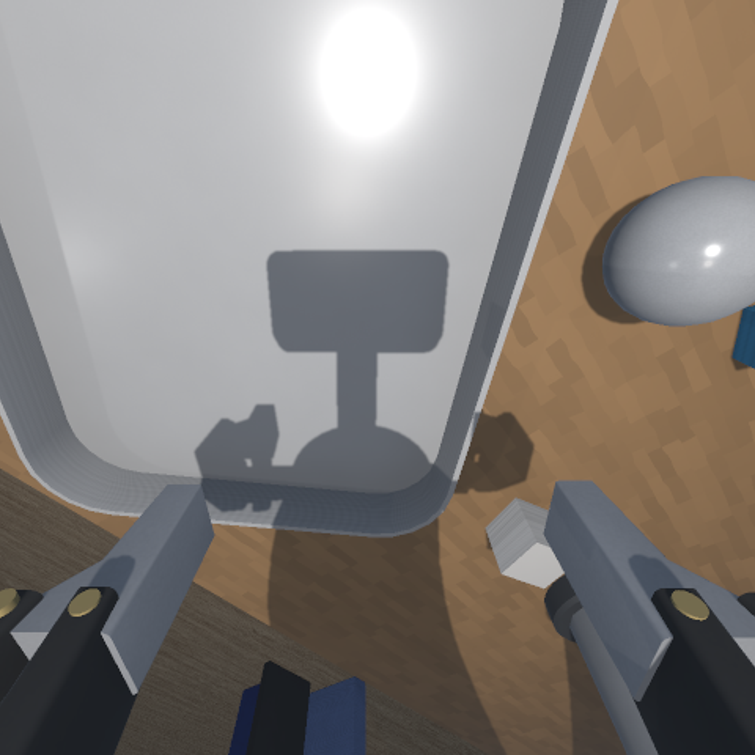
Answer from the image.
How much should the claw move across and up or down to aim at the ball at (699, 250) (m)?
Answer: Right 0.111 m, up 0.059 m
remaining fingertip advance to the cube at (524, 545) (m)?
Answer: Approximately 0.097 m
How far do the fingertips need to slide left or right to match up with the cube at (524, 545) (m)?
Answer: Right 0.098 m
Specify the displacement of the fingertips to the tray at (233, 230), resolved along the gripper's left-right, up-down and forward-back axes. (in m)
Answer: Left 0.065 m, up 0.063 m, forward 0.108 m
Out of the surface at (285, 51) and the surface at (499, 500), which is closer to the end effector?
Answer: The surface at (285, 51)
